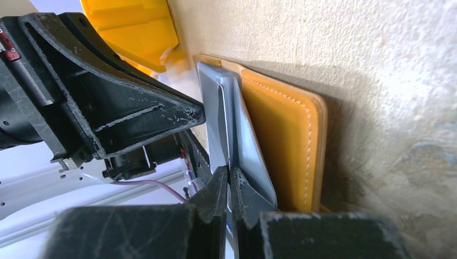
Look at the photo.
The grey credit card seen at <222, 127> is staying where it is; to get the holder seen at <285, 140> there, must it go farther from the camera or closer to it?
farther
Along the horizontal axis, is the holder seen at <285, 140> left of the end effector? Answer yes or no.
No.
